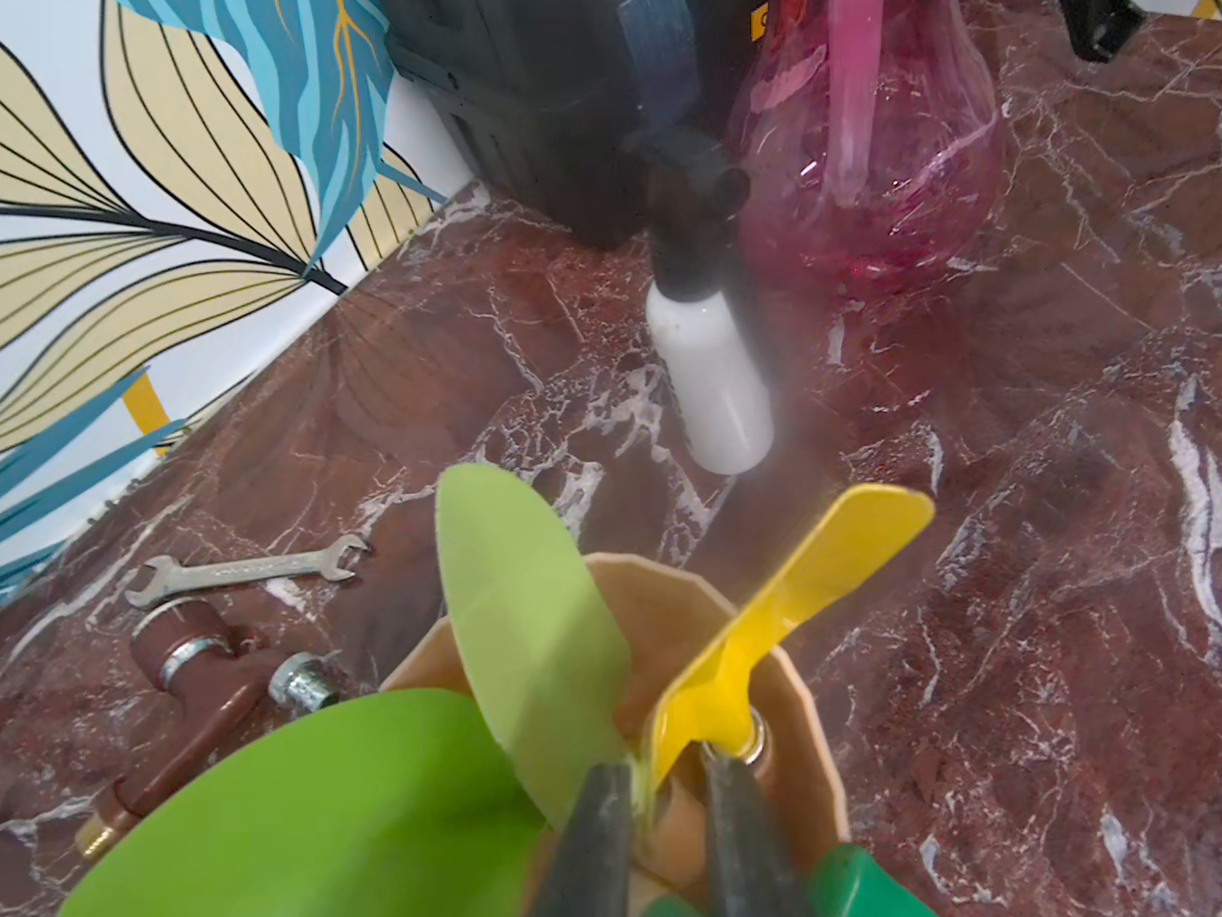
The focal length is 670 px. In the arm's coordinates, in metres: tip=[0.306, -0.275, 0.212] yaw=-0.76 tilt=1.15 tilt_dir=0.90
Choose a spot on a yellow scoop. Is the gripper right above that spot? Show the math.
Yellow scoop: pixel (876, 516)
Where the gripper would land: (772, 902)
Error right in the image: about 0.037 m
Error up in the image: about 0.038 m
Image right, in the arm's axes = (cos(yaw), sin(yaw)) = (cos(-0.76), sin(-0.76)) = (0.725, -0.689)
Image up, in the arm's axes = (-sin(yaw), cos(yaw)) = (0.689, 0.725)
Move = error right * image right + error up * image up = 0.037 * (0.725, -0.689) + 0.038 * (0.689, 0.725) = (0.053, 0.002) m
New position = tip + move = (0.306, -0.275) + (0.053, 0.002) = (0.359, -0.273) m
Length of the move = sqrt(0.053^2 + 0.002^2) = 0.053 m
Lined up (within 0.02 m)? 0.053 >= 0.02, so no
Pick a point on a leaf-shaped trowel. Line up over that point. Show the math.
Leaf-shaped trowel: pixel (537, 632)
Where the gripper would land: (772, 902)
Error right in the image: about -0.043 m
Error up in the image: about 0.044 m
Image right, in the arm's axes = (cos(yaw), sin(yaw)) = (cos(-0.76), sin(-0.76)) = (0.725, -0.689)
Image up, in the arm's axes = (-sin(yaw), cos(yaw)) = (0.689, 0.725)
Move = error right * image right + error up * image up = -0.043 * (0.725, -0.689) + 0.044 * (0.689, 0.725) = (-0.001, 0.062) m
New position = tip + move = (0.306, -0.275) + (-0.001, 0.062) = (0.305, -0.213) m
Length of the move = sqrt((-0.001)^2 + 0.062^2) = 0.062 m
Already lined up (within 0.02 m)? 0.062 >= 0.02, so no
